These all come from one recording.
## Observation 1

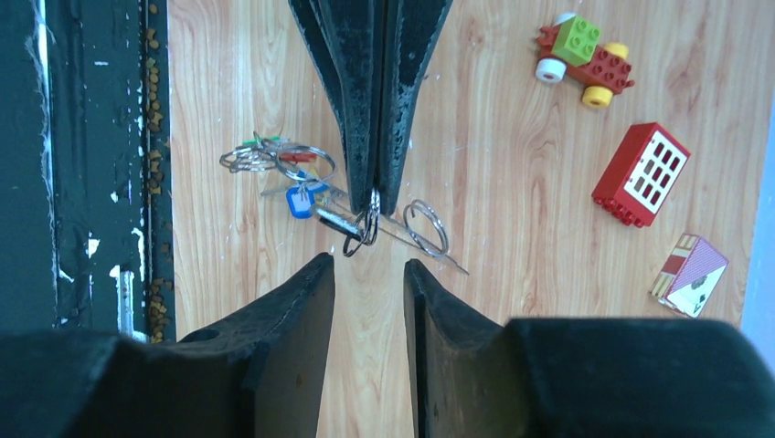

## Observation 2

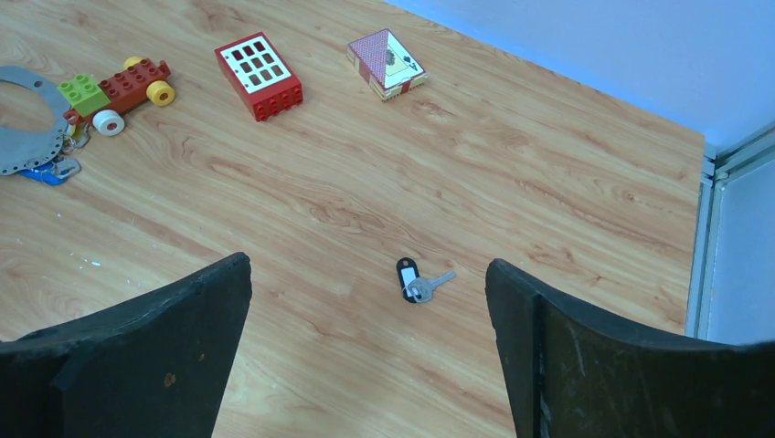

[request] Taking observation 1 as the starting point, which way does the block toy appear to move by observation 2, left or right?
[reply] left
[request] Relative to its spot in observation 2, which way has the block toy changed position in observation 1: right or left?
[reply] right
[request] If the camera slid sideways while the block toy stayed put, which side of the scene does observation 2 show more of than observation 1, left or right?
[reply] right
